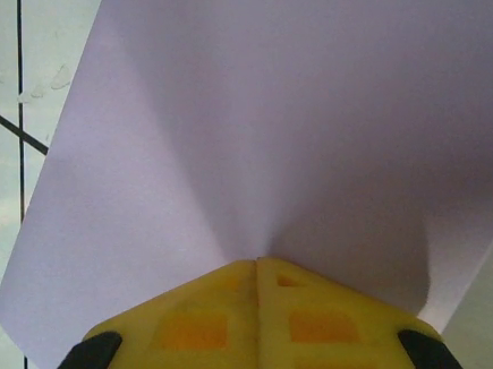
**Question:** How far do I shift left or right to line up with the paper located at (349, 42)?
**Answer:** right by 1.5 cm

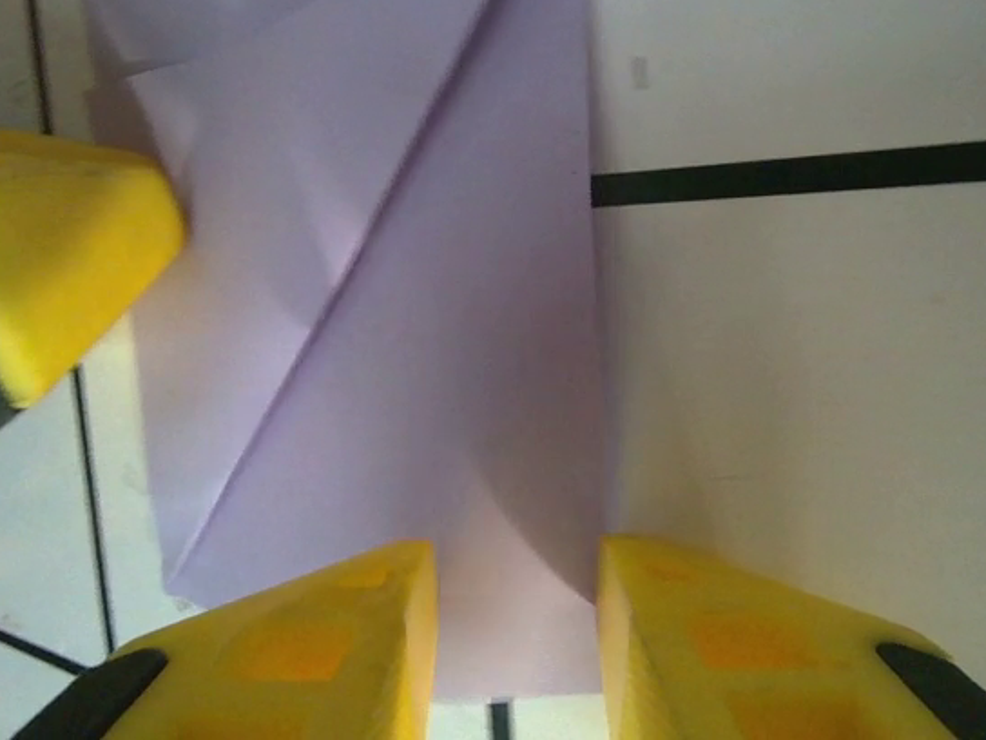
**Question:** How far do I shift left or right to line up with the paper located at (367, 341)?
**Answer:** left by 2.2 cm

